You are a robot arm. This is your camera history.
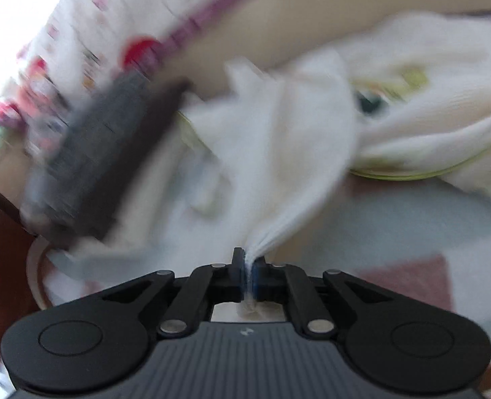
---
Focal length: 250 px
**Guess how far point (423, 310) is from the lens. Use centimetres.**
about 6.0 centimeters

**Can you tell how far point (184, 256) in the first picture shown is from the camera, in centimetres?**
about 26.2 centimeters

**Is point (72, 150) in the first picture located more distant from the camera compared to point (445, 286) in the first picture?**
yes

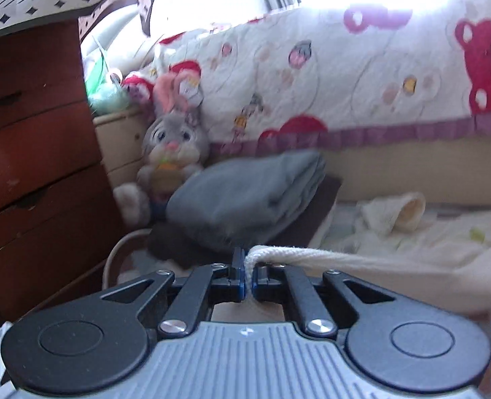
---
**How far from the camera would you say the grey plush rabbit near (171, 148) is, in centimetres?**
about 67.9 centimeters

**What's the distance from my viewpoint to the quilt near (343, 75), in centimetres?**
about 52.2 centimeters

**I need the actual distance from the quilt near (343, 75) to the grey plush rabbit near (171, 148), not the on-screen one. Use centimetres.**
about 49.8 centimeters

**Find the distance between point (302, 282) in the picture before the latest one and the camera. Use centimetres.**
about 8.8 centimeters

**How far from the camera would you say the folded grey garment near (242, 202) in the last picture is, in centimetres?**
about 32.0 centimeters

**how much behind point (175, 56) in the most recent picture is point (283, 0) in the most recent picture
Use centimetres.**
about 70.6 centimeters

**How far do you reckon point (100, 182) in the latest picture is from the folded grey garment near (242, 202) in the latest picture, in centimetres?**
about 32.1 centimeters

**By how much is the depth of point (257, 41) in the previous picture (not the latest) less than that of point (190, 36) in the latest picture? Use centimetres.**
52.4 centimeters

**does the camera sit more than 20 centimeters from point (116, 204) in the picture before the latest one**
yes

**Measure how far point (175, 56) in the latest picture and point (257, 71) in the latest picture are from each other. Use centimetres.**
about 39.9 centimeters

